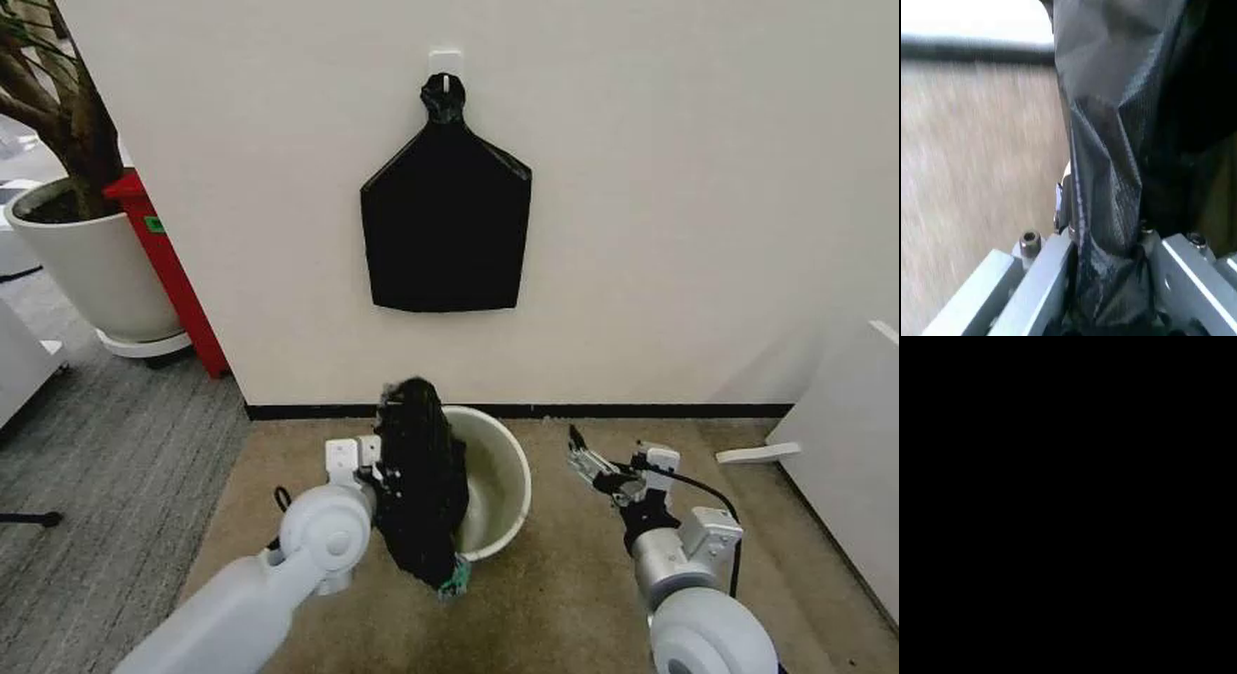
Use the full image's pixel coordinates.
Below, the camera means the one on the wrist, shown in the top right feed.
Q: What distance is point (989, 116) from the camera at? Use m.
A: Roughly 0.465 m
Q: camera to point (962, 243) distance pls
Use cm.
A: Roughly 38.6 cm
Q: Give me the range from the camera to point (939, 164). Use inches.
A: Roughly 16.5 in
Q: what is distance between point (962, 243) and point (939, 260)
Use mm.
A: Roughly 37 mm
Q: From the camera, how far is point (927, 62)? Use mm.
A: Roughly 472 mm
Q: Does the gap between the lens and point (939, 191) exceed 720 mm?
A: No
